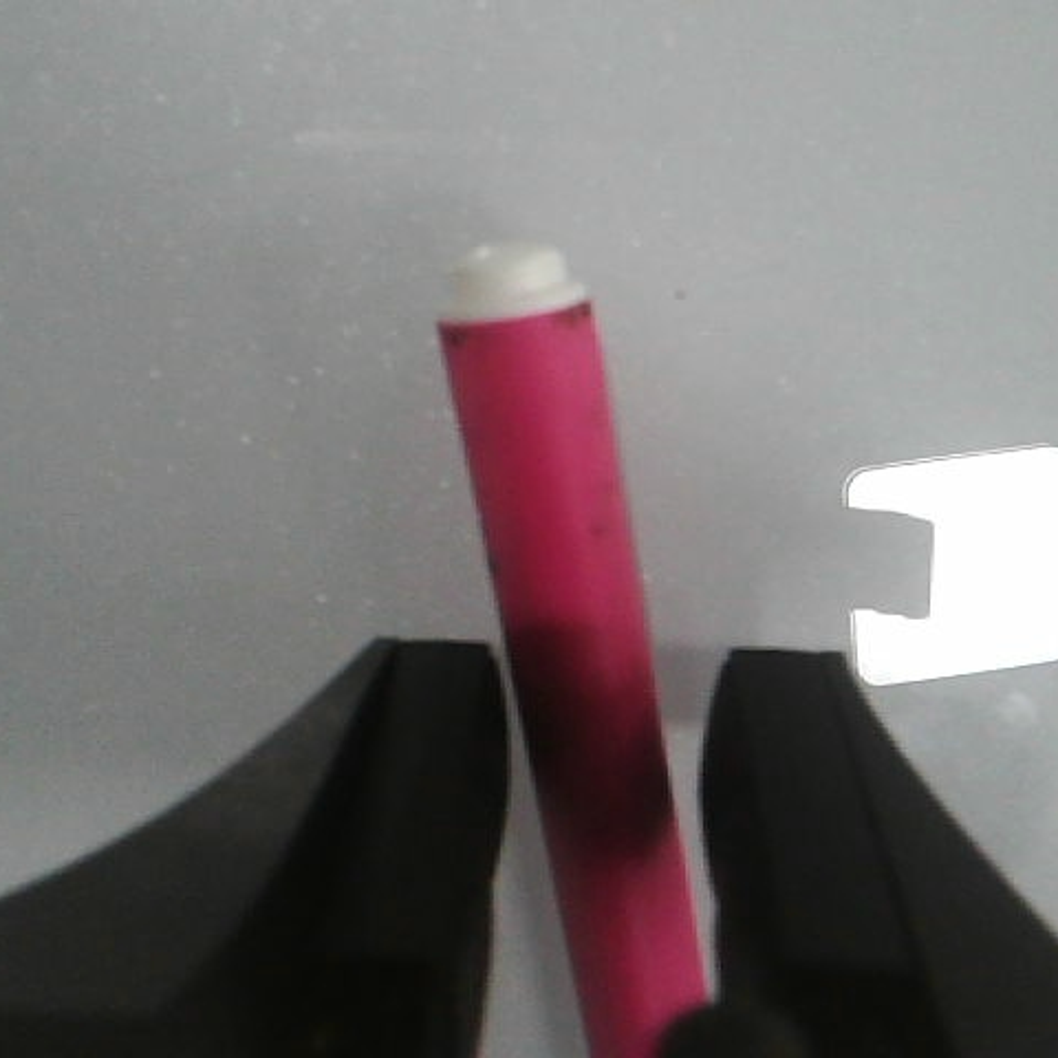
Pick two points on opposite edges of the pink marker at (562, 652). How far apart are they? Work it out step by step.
Physical size ≈ 1.4 cm
Endpoints: (513, 662), (647, 636)
Size in pixels = √((647 − 513)² + (662 − 636)²) = 136 px
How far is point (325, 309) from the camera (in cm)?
13.1
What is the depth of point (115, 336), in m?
0.13
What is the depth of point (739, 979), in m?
0.09
